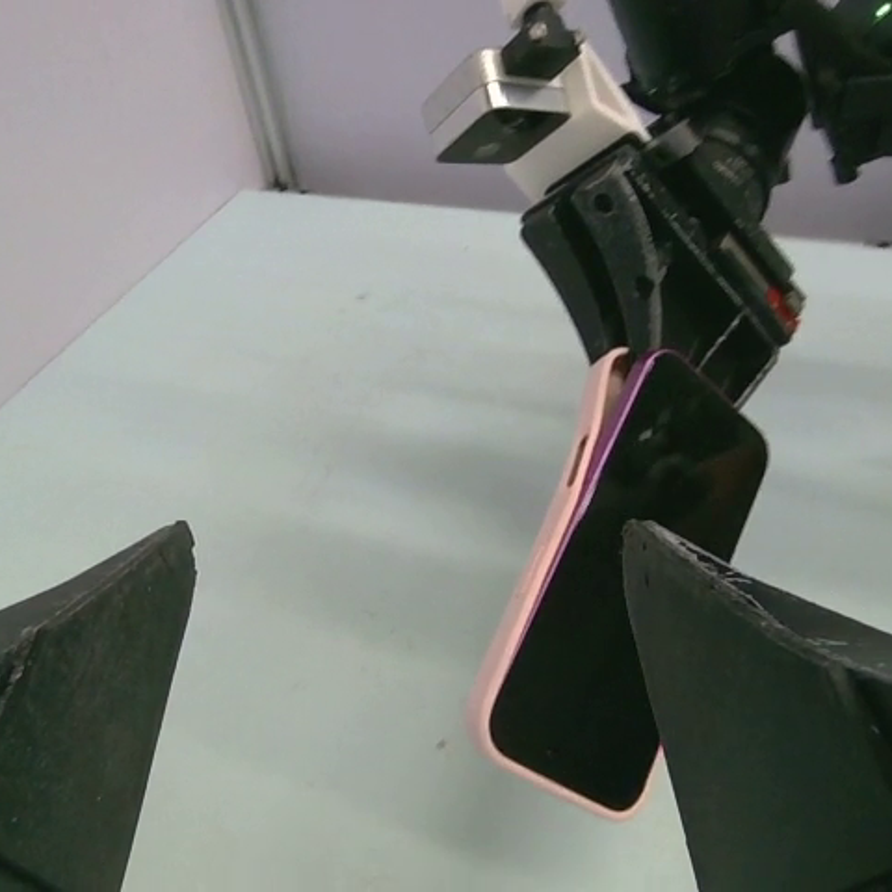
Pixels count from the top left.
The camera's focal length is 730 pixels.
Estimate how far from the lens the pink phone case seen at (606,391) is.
about 258 mm
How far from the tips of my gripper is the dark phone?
about 136 mm
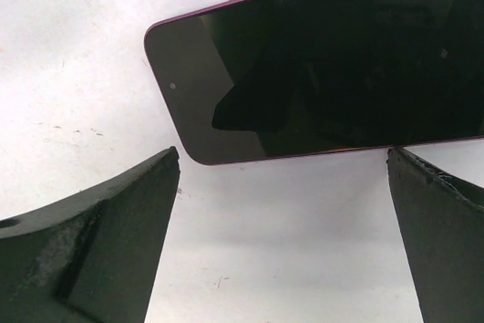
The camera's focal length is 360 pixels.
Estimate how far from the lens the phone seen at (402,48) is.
about 135 mm
